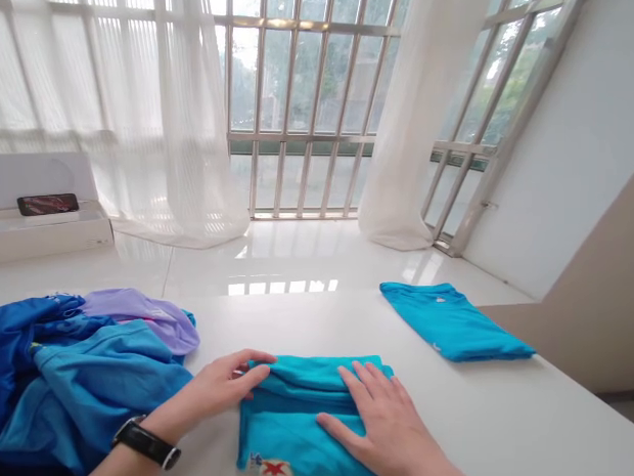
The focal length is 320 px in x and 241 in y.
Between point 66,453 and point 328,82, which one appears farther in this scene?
point 328,82

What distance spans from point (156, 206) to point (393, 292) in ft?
2.830

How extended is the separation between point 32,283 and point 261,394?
1517mm

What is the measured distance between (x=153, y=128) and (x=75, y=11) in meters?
0.410

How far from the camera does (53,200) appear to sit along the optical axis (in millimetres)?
904

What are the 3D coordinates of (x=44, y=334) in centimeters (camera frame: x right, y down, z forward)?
(-31.7, 14.9, 31.6)

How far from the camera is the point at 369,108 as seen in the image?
1.166 m

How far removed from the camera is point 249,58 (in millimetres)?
940

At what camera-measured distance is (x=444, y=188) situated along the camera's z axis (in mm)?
1189

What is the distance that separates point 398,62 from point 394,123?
227 mm

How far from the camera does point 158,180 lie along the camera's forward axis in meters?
1.000

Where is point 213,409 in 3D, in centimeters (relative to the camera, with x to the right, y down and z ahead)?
(-11.2, 23.9, 32.7)

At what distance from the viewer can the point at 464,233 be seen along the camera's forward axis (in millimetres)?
1103

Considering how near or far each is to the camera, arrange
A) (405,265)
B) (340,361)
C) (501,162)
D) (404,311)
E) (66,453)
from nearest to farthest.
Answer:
1. (66,453)
2. (340,361)
3. (404,311)
4. (501,162)
5. (405,265)

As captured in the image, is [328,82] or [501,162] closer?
[501,162]

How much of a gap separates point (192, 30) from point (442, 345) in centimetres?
115.6

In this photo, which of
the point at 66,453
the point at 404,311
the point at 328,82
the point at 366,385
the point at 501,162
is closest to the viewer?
the point at 66,453

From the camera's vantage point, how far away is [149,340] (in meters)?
0.375

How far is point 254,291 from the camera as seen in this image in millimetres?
1540

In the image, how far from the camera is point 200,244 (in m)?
0.990

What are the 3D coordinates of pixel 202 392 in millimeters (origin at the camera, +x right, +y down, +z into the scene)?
(-126, 220, 331)

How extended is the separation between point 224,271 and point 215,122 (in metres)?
0.840

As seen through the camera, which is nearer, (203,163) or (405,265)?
(203,163)
